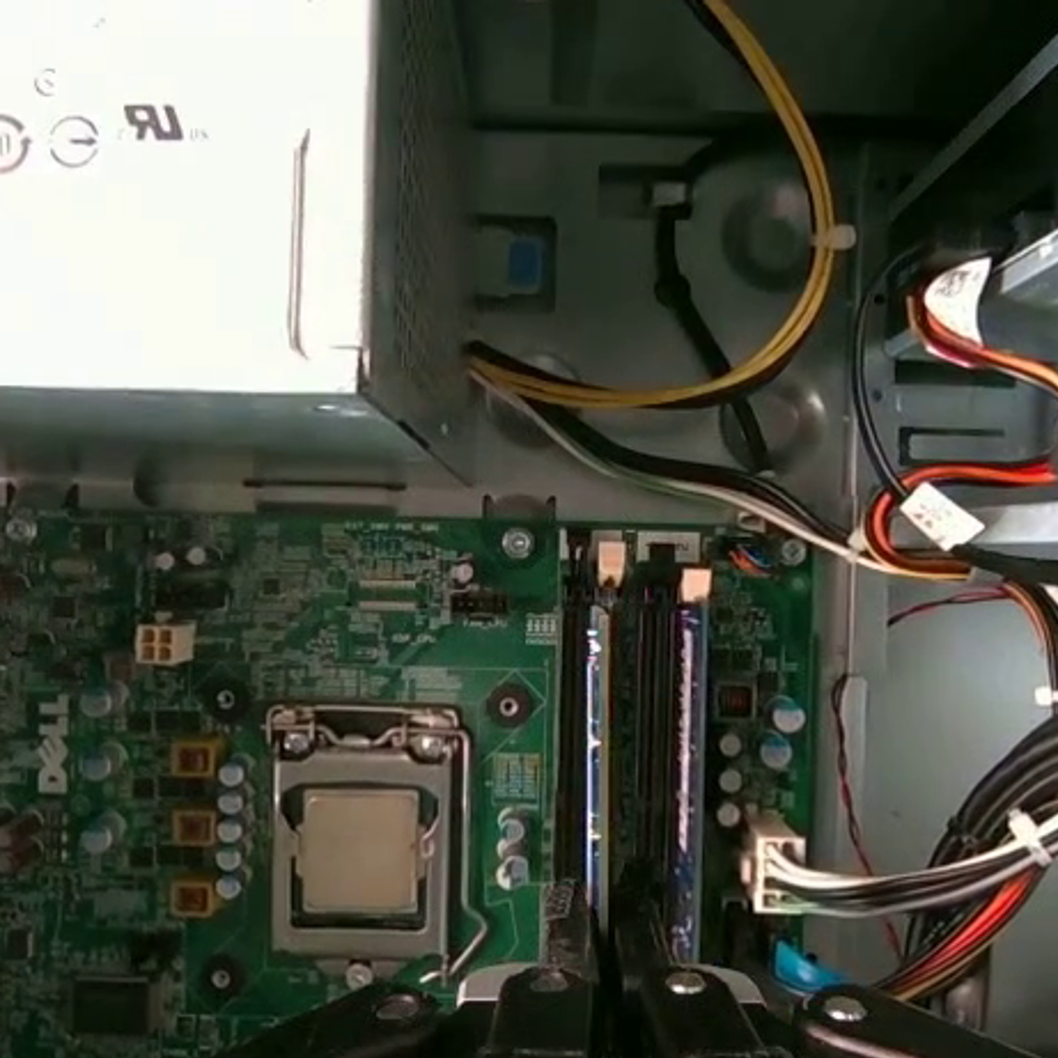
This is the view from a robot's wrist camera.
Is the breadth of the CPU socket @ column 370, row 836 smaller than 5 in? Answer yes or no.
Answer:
Yes.
